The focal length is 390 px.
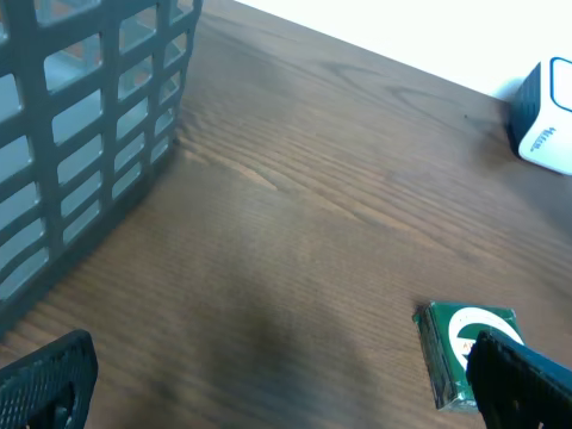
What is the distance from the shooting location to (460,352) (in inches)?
9.19

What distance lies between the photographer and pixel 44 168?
14.2 cm

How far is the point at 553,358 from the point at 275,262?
216mm

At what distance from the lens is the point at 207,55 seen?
43.7 centimetres

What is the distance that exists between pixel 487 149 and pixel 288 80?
249 mm

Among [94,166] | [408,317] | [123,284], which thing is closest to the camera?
[94,166]

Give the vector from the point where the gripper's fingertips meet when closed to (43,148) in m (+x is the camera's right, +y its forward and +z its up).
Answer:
(-0.084, 0.040, 0.057)

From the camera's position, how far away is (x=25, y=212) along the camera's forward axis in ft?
0.480

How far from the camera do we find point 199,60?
425 mm

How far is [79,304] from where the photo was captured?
0.219 meters

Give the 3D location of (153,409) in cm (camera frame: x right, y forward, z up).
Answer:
(-6.8, 19.5, -9.9)

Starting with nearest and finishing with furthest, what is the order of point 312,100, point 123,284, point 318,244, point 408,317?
point 123,284 < point 408,317 < point 318,244 < point 312,100

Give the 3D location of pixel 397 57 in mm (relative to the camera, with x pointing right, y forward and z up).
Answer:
(163, 567, 229)

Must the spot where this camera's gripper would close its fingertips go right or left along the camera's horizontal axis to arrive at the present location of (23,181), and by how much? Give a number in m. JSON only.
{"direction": "left", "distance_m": 0.091}

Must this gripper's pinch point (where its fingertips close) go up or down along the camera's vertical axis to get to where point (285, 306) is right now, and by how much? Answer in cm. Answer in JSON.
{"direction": "down", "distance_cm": 2.6}

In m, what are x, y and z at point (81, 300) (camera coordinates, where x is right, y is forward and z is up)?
(-0.118, 0.221, -0.050)

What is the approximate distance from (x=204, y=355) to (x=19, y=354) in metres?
0.094

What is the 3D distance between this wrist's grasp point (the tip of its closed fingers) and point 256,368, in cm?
13.9

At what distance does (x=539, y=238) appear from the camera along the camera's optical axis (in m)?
0.372

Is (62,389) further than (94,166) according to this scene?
No

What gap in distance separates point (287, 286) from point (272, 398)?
74 mm

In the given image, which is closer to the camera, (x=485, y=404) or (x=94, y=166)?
(x=485, y=404)

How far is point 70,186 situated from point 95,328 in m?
0.090

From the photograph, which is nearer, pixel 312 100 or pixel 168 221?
pixel 168 221

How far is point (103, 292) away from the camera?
0.746ft

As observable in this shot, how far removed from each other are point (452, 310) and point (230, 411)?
15.4 centimetres

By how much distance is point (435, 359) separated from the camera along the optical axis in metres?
0.242
